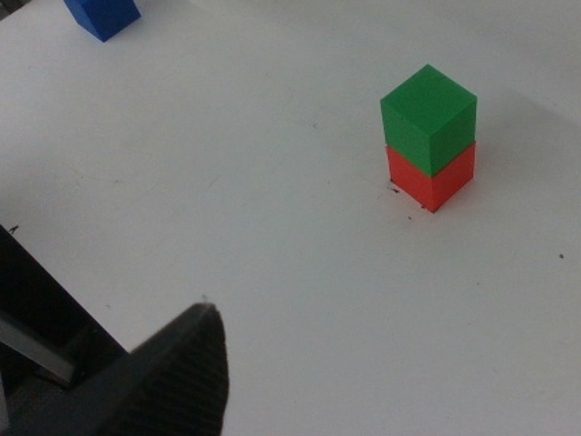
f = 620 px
1. Where is the green cube near x=429, y=106 left-right relative to the gripper fingers, and how far?
[1] 2.7 centimeters left [2] 2.7 centimeters right
[2] 2.7 centimeters right
2. By how much should the gripper move forward to bring its tips level with the green cube near x=429, y=106?
[1] 23.0 centimeters [2] 46.8 centimeters [3] 16.1 centimeters [4] 32.8 centimeters
[4] 32.8 centimeters
